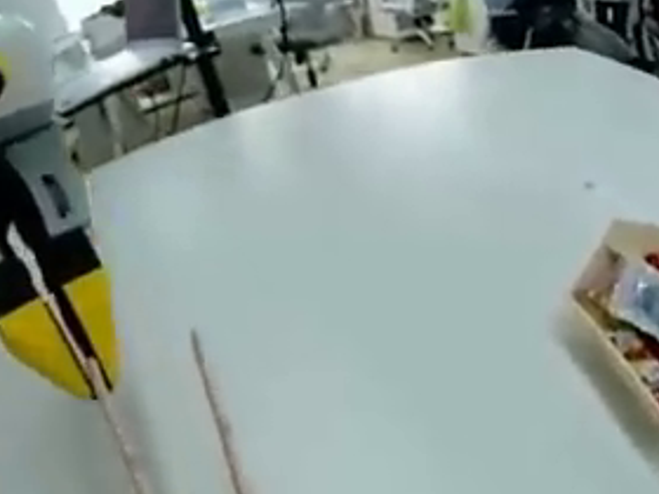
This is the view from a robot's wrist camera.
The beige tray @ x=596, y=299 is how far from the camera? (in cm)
About 29.6 cm.

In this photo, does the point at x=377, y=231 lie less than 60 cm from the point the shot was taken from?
Yes.

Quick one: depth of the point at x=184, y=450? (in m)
About 0.266 m.

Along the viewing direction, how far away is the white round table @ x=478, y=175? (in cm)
About 50.0 cm.

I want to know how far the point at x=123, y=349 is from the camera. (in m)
About 0.350 m.

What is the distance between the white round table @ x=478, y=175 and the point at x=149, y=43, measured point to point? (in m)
About 0.759 m.

